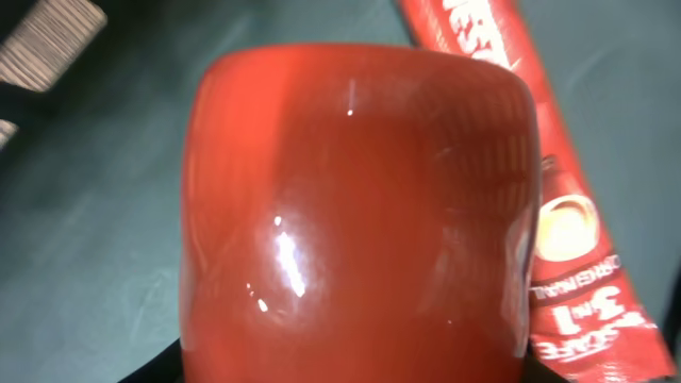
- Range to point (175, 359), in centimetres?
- Approximately 6.1 centimetres.
